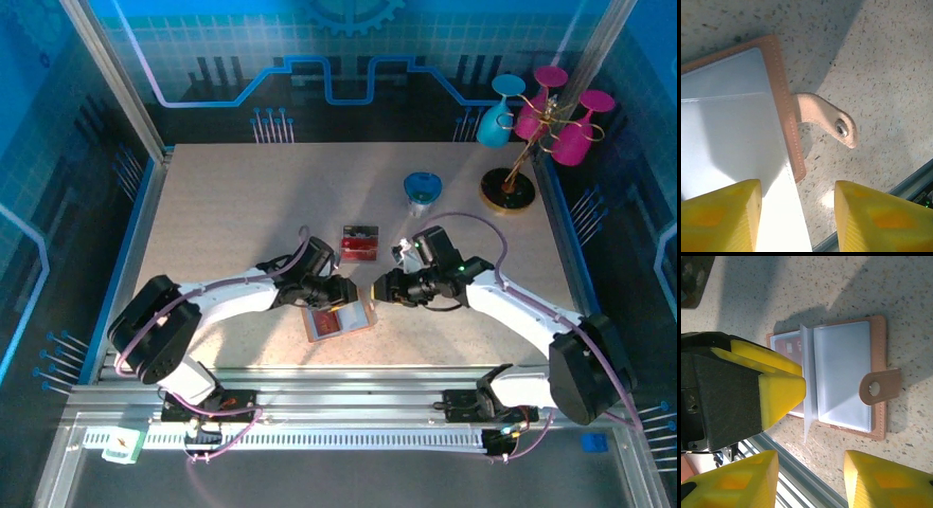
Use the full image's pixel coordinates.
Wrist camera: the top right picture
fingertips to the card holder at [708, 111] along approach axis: 28 millimeters
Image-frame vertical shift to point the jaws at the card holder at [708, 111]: up
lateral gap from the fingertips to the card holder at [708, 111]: 41 millimeters to the left
